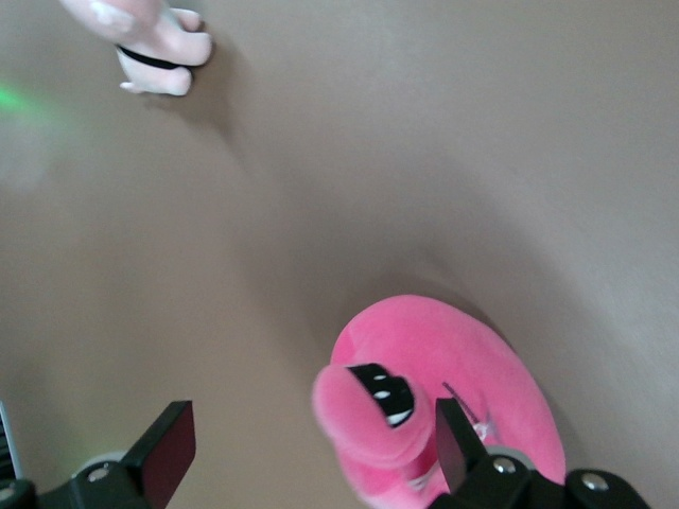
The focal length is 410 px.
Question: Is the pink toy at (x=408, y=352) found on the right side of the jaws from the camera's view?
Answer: Yes

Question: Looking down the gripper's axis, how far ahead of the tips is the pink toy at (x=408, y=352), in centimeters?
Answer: 8.8 centimeters

